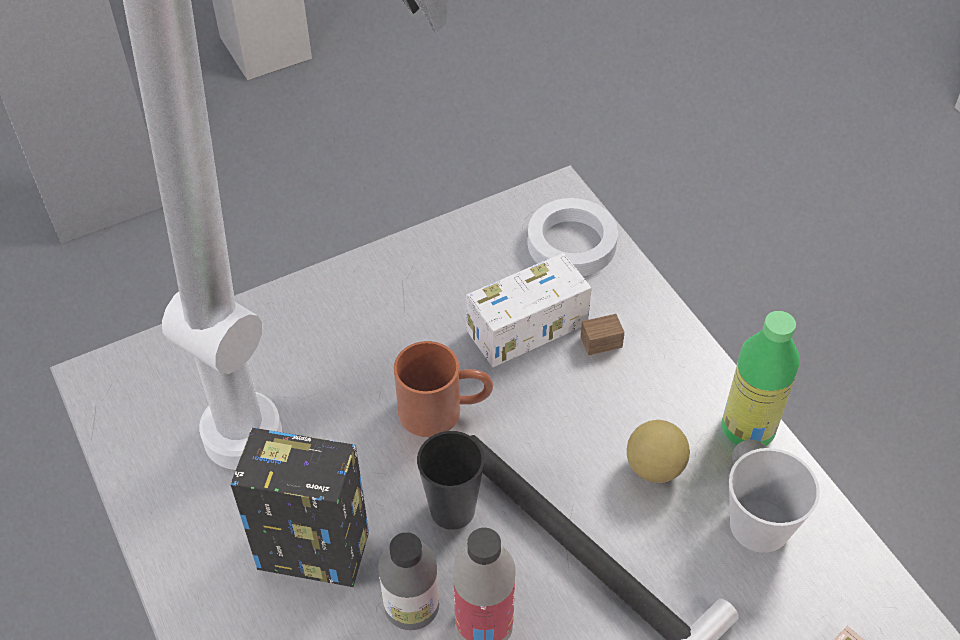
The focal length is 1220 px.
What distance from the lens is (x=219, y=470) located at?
1317 millimetres

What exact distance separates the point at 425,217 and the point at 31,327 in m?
0.844

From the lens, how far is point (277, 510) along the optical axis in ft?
3.715

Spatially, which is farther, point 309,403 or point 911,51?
point 911,51

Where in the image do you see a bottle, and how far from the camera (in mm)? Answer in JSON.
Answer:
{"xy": [484, 588], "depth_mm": 1091}

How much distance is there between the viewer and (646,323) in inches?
56.76

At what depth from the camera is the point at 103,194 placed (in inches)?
100.69

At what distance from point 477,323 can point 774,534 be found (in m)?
0.404

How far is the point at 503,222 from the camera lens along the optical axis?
1.544 meters

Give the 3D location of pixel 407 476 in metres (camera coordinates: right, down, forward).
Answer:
(-0.078, 0.169, 1.311)

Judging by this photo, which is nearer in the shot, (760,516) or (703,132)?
(760,516)

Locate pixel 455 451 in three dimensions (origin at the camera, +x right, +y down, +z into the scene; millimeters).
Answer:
(-25, 135, 1247)

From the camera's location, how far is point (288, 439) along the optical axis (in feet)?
3.740

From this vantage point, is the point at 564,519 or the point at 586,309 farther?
the point at 586,309

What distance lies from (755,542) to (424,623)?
0.344m

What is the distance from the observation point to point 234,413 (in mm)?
1261

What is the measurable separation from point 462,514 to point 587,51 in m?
1.970

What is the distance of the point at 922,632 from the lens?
47.18 inches
